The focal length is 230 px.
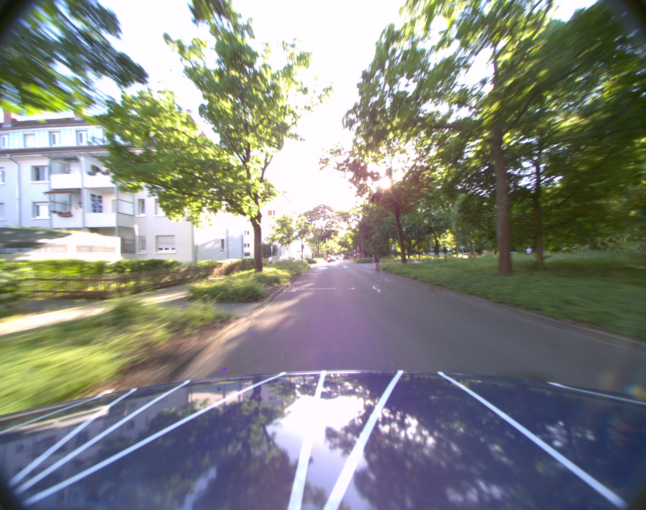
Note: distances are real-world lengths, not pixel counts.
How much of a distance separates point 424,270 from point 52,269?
17973 mm

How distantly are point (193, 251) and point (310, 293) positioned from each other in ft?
43.8

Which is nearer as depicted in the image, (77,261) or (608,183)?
(77,261)

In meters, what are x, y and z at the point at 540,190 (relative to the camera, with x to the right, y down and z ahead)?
(11.95, -3.68, 12.53)

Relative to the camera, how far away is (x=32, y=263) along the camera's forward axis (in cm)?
848

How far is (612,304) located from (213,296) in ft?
34.2

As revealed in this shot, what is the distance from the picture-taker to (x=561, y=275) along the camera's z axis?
1134cm

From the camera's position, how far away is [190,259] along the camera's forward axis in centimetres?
1853

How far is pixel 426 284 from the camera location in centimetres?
1155

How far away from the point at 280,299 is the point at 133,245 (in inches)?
674

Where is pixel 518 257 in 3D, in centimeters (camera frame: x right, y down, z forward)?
(1693, 2, 1978)

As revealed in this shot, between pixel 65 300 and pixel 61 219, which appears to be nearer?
pixel 65 300

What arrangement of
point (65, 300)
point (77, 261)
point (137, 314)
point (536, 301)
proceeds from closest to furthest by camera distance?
point (137, 314)
point (536, 301)
point (65, 300)
point (77, 261)

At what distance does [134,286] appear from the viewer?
8.84m

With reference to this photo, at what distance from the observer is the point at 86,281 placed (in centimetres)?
801

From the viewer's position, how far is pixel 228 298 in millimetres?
7697

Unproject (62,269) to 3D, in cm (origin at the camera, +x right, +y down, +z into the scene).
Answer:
(-914, 41, 792)

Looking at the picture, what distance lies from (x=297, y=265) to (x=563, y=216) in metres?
17.5

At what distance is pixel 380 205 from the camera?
20755 millimetres

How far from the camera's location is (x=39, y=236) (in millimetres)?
8885

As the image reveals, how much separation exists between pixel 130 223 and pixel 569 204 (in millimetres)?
29397

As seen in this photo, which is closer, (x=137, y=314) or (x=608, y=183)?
(x=137, y=314)

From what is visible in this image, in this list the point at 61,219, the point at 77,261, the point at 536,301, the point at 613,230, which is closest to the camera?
the point at 536,301
